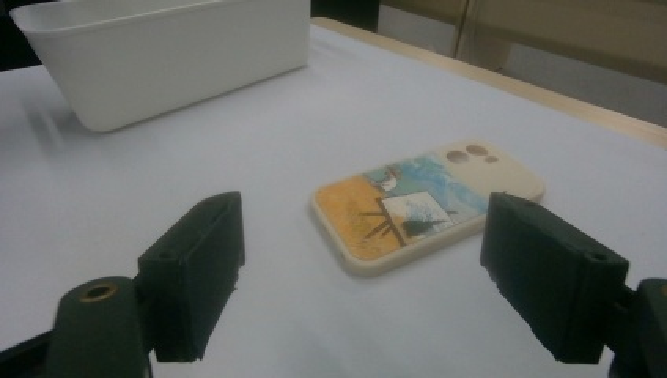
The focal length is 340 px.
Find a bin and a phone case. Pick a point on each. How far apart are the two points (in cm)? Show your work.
Bin: at (165, 54), depth ≈ 31.6 cm
Phone case: at (425, 205), depth ≈ 23.4 cm
Offset in the image plane ≈ 25.8 cm
Depth offset = 31.6 - 23.4 = 8.2 cm
Distance = √(offset in the image plane² + depth offset²) = √(25.8² + 8.2²) = 27.1 cm
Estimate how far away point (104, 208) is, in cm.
25.0
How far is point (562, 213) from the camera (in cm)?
25.0
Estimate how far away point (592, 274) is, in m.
0.067
